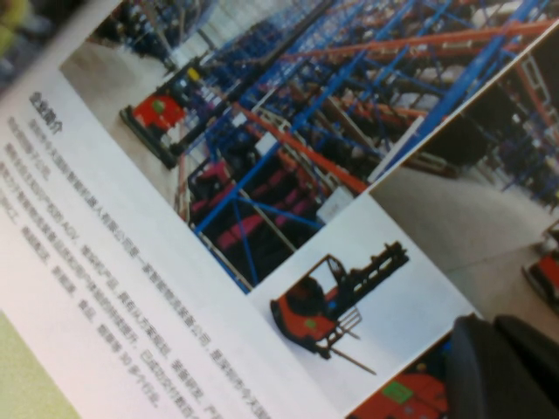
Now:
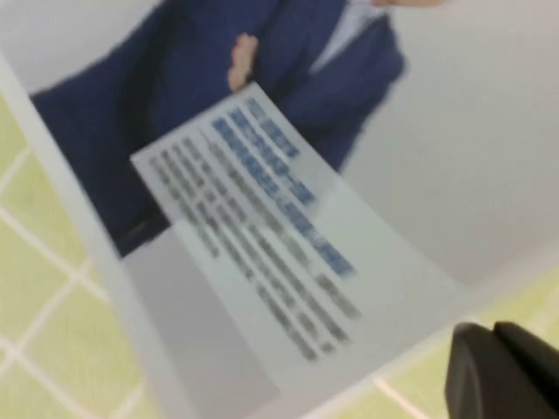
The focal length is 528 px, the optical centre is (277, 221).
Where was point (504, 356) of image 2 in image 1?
on the gripper
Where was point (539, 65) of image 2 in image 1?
out of view
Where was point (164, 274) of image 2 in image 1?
out of view
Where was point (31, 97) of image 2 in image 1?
out of view
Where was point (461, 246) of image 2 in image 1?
out of view
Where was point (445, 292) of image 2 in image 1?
out of view
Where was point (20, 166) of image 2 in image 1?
out of view
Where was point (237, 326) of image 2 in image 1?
out of view
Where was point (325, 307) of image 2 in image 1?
out of view
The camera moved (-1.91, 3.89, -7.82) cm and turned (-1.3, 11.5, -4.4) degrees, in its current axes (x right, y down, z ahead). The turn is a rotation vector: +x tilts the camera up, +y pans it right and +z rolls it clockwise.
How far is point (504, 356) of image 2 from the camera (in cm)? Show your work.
Match in image 1: it moves with the camera, so can't triangulate
Depth: about 9.8 cm
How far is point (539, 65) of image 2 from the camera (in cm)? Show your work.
Match in image 1: out of view, so can't triangulate
Depth: about 20.9 cm
